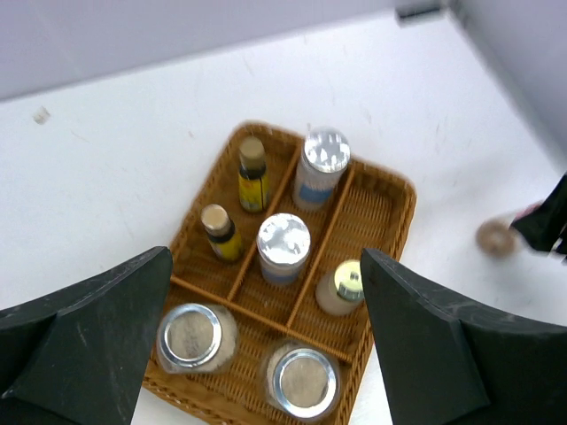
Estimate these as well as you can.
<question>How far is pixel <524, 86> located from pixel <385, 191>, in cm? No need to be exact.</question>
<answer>around 42 cm</answer>
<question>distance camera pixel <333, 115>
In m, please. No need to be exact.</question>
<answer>around 0.63 m</answer>
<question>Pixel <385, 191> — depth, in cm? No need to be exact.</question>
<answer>around 55 cm</answer>
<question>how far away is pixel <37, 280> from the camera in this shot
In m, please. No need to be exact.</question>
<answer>around 0.51 m</answer>
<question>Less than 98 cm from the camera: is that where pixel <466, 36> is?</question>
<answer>yes</answer>
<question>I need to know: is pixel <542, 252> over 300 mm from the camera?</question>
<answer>yes</answer>
